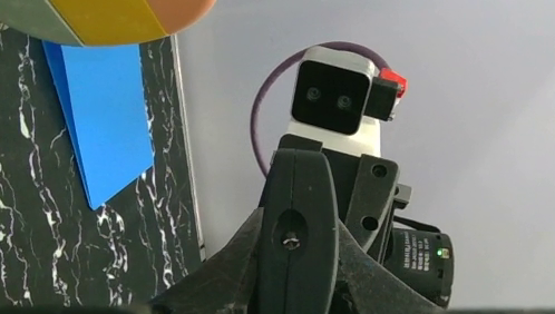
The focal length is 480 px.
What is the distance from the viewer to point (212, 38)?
34.09 inches

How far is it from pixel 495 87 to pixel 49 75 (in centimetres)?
62.7

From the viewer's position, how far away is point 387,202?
0.237 metres

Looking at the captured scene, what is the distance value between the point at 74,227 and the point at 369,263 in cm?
52.9

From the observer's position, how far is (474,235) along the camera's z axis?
794 millimetres

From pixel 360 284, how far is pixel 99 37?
405mm

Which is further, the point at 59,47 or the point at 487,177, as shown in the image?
the point at 487,177

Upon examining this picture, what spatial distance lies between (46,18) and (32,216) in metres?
0.204

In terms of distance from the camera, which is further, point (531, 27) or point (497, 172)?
point (497, 172)

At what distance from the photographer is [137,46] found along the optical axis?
67.3 centimetres

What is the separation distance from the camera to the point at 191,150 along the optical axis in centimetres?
92.0

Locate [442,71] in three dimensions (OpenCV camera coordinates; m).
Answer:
(0.267, -0.137, 0.761)

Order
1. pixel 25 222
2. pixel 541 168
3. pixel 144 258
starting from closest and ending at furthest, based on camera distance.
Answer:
pixel 25 222 → pixel 144 258 → pixel 541 168

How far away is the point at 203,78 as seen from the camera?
88.5 centimetres

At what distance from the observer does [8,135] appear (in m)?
0.475

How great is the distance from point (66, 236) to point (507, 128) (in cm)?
64.7

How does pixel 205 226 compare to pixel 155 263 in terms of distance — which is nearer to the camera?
pixel 155 263

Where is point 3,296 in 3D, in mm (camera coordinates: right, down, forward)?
(-254, 130, 460)

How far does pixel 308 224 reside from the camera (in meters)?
0.089

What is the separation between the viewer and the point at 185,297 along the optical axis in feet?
0.260

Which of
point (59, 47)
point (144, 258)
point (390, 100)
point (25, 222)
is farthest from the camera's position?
point (144, 258)

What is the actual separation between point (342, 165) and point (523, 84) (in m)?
0.595

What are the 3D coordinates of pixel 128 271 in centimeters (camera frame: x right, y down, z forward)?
(-19.9, 15.4, 65.9)
